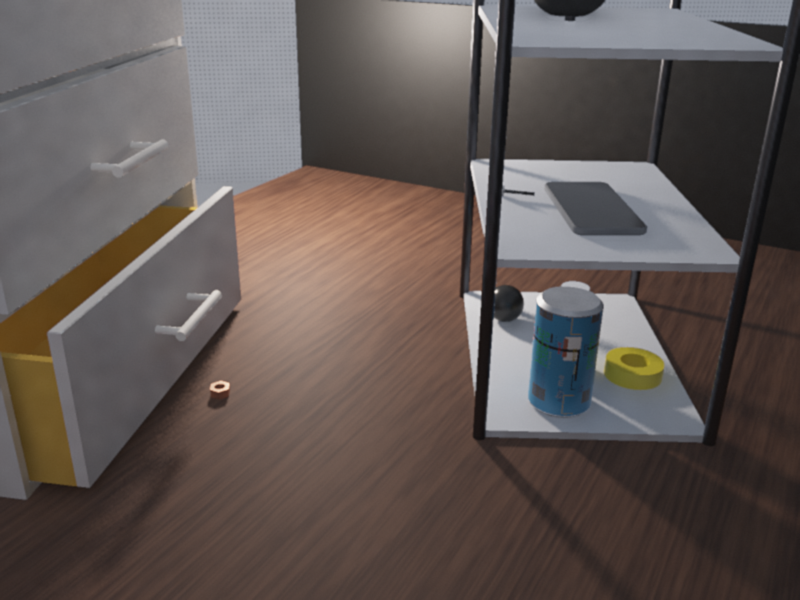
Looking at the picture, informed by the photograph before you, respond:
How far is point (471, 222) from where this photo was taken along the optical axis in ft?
3.497

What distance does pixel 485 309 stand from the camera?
0.749 m

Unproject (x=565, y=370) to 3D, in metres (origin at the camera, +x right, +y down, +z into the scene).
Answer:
(0.164, 0.070, 0.806)

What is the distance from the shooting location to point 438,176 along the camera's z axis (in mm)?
1548

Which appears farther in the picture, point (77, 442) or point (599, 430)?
point (599, 430)

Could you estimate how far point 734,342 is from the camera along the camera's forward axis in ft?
2.481

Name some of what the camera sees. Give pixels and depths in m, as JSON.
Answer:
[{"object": "ball", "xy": [508, 303], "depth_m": 1.001}]

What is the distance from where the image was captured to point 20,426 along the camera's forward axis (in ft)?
2.316

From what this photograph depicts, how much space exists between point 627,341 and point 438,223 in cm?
48.2

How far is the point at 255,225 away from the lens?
136.2 cm

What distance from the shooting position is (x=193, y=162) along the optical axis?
3.251 ft

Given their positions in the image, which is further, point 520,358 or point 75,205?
point 520,358

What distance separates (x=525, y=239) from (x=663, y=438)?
0.245 meters

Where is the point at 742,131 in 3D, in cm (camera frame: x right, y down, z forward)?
(53.1, -26.1, 125.9)

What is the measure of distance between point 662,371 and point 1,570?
666mm

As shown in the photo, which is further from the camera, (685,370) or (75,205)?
(685,370)

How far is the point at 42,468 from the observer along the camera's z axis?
0.723m

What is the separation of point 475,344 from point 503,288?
0.085m
